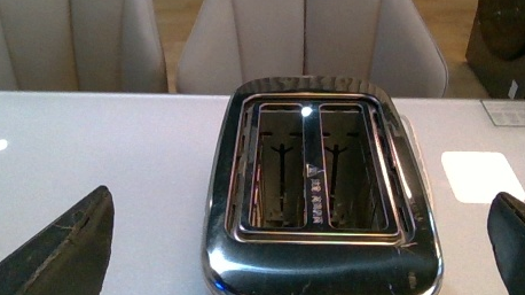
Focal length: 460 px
(1) lateral offset of the toaster at pixel (320, 282) from the gripper fingers? (in cm)
Solution: right 2.5 cm
(2) How far must I push the gripper forward so the fingertips line up with the toaster at pixel (320, 282)? (in cm)
Solution: 10.0 cm
(3) vertical distance from gripper axis to the toaster at pixel (320, 282) (gripper frame)? (in cm)
Solution: down 15.2 cm
